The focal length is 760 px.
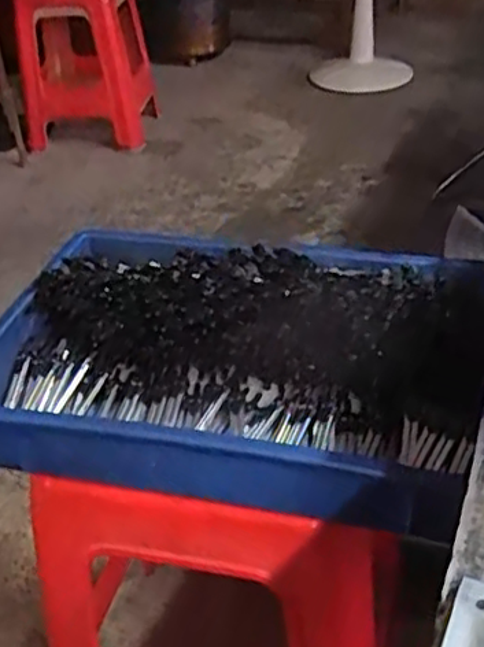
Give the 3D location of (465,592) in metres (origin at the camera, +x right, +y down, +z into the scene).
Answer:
(0.088, 0.106, 0.294)

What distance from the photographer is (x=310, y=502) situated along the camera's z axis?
53.3 centimetres

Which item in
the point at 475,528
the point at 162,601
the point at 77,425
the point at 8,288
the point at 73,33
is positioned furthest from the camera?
the point at 73,33

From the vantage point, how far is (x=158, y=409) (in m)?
0.64

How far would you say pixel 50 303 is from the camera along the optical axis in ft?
2.27

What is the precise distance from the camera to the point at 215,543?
1.903ft

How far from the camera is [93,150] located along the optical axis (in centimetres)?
214.9

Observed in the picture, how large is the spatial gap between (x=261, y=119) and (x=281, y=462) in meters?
1.85

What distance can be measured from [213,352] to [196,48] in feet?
6.98

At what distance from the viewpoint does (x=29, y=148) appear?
2.16 metres

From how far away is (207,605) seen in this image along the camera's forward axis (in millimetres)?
1004

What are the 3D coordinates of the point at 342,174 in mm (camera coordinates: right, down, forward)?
(263, -388, 2040)

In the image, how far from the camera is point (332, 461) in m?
0.50

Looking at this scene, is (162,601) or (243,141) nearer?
(162,601)

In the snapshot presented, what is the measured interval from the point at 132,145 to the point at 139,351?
1.58 metres

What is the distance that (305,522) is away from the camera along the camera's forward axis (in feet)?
1.81

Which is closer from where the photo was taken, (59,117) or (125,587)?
(125,587)

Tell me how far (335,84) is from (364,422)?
1.85 m

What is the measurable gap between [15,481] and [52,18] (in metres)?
1.34

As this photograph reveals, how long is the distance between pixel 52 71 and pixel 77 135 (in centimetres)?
17.5

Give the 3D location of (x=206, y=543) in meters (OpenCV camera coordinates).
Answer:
(-0.028, 0.171, 0.582)

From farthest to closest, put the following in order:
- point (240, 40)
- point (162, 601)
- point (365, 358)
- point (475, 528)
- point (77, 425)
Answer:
point (240, 40), point (162, 601), point (365, 358), point (77, 425), point (475, 528)

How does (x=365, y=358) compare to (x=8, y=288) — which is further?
(x=8, y=288)
